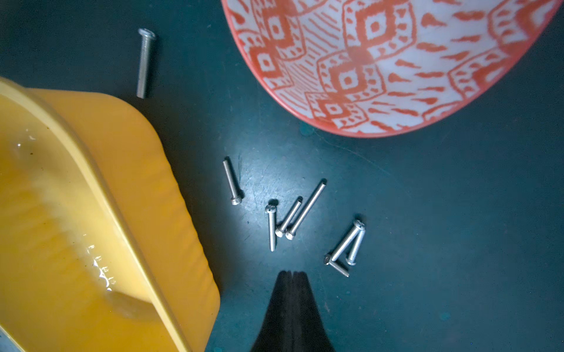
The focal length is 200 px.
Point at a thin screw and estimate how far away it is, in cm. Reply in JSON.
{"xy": [290, 233], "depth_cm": 16.9}
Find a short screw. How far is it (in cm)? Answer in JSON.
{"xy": [271, 208], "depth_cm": 16.5}
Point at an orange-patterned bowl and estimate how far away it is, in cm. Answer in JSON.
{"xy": [371, 67], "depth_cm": 10.8}
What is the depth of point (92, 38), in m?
0.143
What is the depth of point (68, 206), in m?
0.195
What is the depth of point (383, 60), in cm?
10.8
